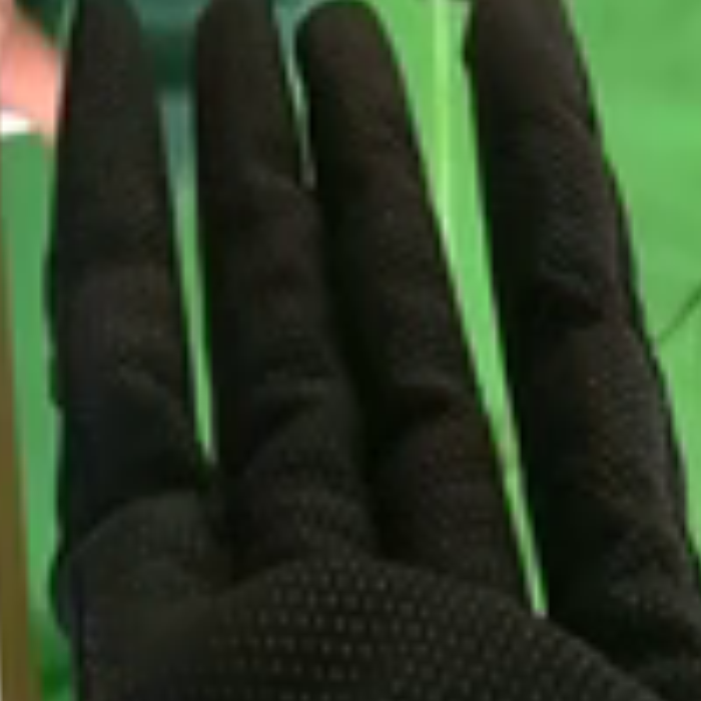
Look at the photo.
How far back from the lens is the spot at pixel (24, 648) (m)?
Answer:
0.483 metres
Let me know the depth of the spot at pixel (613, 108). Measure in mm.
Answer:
1423 millimetres
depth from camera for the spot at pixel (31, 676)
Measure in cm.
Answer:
49.6 centimetres
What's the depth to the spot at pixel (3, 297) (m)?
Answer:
0.468 metres
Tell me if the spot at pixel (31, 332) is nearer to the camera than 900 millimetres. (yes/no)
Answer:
no
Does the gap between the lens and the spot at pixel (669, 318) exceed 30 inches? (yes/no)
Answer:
yes
